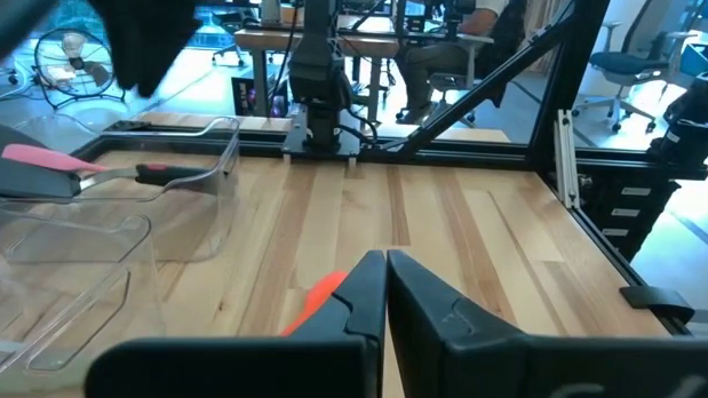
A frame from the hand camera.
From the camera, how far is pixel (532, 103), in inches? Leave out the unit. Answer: 143.5
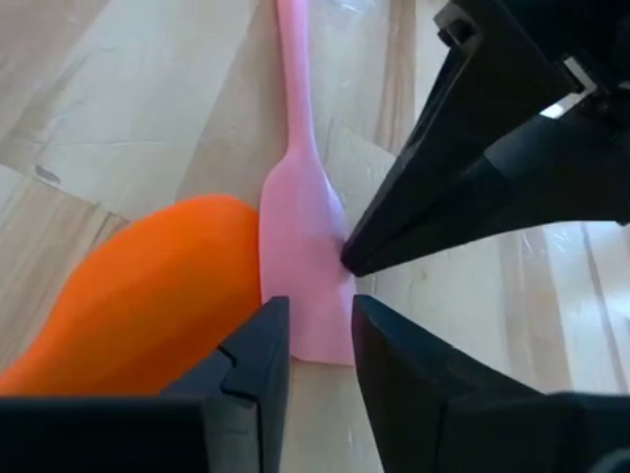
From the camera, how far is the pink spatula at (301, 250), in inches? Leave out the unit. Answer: 4.9
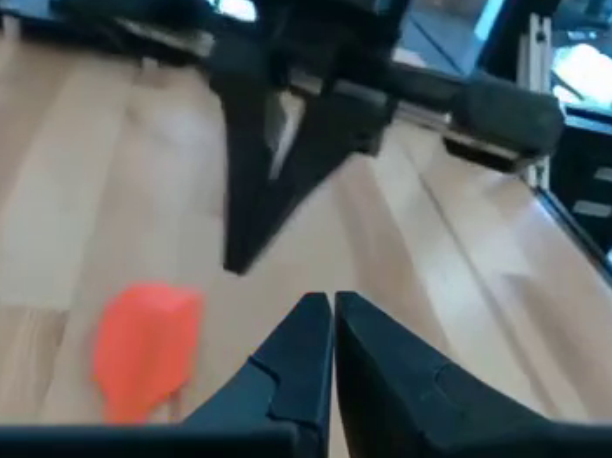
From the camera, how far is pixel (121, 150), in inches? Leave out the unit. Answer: 13.4
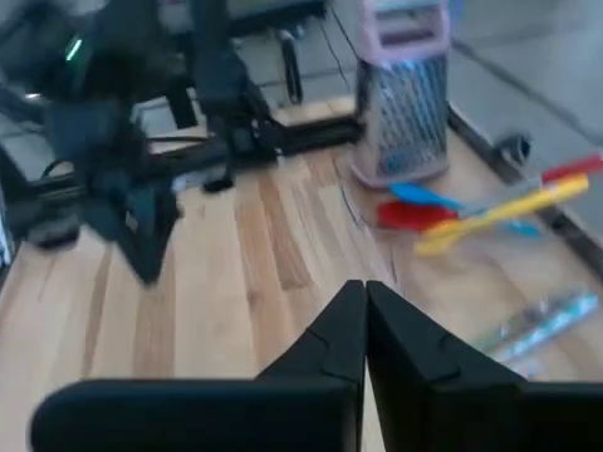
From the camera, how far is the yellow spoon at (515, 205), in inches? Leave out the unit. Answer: 17.3
